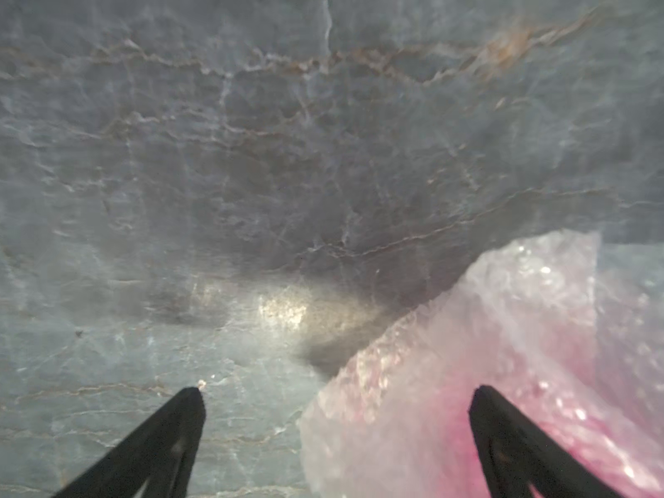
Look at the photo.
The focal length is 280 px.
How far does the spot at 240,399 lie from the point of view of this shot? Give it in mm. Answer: About 131 mm
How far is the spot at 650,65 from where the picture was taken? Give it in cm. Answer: About 10.1 cm
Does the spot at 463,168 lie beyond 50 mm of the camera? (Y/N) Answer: Y
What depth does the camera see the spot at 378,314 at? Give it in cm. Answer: About 12.4 cm
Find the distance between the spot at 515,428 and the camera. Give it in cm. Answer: About 7.4 cm
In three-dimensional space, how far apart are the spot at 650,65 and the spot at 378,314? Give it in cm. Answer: About 13.3 cm
